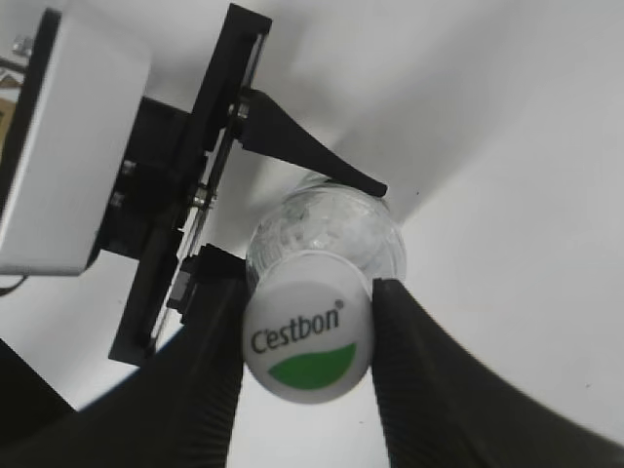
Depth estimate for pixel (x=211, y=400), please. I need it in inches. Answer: Approximately 3.3 inches
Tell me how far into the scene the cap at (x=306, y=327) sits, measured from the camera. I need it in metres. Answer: Approximately 0.111 metres
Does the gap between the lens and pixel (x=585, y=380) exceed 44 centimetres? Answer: No
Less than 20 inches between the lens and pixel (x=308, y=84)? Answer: Yes
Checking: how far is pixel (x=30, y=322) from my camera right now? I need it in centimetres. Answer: Approximately 30.4 centimetres
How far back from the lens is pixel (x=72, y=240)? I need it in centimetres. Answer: Approximately 12.6 centimetres
